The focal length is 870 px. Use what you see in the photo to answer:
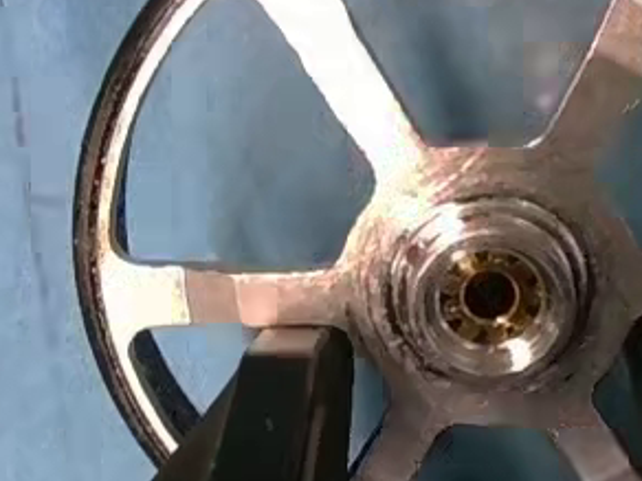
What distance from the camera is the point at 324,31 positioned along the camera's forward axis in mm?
103

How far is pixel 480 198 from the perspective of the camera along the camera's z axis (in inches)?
3.73

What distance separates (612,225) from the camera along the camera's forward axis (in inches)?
3.68

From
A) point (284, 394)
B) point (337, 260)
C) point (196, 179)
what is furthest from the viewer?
point (196, 179)

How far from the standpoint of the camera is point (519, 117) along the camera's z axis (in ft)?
0.321

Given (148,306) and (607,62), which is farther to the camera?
(148,306)

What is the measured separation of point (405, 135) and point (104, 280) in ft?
0.155

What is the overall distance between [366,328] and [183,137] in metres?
0.044

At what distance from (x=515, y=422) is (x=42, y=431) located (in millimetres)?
83

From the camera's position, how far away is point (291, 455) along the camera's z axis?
0.071 metres

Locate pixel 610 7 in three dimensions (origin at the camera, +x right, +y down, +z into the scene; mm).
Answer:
(33, -27, 97)

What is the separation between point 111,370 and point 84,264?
0.050 feet

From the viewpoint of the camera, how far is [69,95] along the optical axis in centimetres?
13.6

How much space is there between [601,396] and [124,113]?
0.071 metres

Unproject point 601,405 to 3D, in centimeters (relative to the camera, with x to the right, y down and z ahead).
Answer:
(3.3, 2.0, 9.9)

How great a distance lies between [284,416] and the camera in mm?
76

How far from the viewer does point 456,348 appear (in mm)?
96

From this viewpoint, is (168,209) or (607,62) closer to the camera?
(607,62)

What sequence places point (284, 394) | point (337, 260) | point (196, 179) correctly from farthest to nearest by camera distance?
point (196, 179)
point (337, 260)
point (284, 394)

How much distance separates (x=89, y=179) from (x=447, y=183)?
2.01 inches

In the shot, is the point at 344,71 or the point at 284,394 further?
the point at 344,71

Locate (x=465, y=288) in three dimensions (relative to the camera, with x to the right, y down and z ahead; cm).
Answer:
(1.6, 0.6, 9.5)

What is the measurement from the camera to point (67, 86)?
0.136 meters
